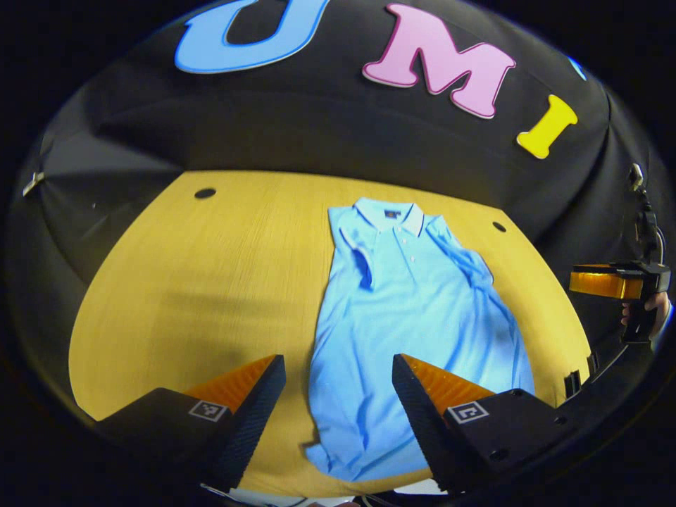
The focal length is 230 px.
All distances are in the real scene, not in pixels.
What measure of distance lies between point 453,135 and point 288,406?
65.4 centimetres

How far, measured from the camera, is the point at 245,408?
0.072m

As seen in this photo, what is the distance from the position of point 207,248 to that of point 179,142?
1.166 ft

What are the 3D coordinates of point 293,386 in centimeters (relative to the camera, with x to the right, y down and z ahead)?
(-5.0, 16.7, 20.6)

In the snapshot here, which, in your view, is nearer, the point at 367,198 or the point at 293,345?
the point at 293,345

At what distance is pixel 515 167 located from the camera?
47.5 centimetres

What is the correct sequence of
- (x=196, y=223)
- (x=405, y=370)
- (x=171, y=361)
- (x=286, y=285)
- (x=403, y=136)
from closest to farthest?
1. (x=405, y=370)
2. (x=171, y=361)
3. (x=286, y=285)
4. (x=196, y=223)
5. (x=403, y=136)

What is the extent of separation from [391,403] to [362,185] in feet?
1.830

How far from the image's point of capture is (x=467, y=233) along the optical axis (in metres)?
0.506

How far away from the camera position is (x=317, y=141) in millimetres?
462

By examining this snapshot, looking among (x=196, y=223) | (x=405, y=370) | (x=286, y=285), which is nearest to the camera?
(x=405, y=370)

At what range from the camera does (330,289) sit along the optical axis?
31.4cm

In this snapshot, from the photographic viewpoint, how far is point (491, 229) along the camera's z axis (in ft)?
1.840

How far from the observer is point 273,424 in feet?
0.538

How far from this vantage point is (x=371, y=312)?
11.74 inches

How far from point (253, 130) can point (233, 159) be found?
12.0 centimetres

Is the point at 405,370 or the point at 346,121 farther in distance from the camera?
the point at 346,121

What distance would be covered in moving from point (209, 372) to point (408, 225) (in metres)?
0.469

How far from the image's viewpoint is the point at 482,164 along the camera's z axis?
0.492 meters

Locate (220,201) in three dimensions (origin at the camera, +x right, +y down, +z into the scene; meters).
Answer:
(-0.266, -0.136, 0.448)

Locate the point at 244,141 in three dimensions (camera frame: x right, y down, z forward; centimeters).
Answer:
(-22.1, -30.3, 44.0)

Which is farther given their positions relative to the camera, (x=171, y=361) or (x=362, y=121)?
(x=362, y=121)

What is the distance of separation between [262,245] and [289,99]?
0.342m
